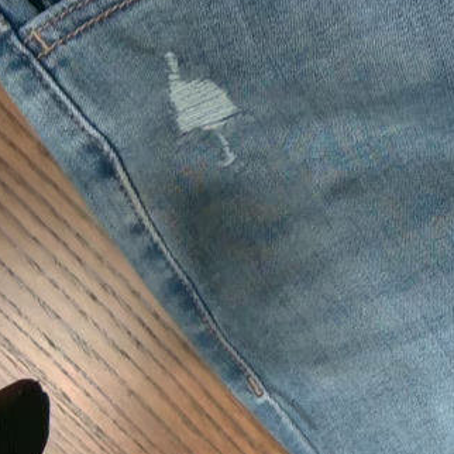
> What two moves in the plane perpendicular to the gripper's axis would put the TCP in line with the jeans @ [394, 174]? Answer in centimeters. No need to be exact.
right by 5 cm / up by 2 cm
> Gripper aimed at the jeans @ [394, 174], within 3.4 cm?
no
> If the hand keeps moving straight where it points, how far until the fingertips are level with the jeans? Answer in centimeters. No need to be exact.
approximately 9 cm
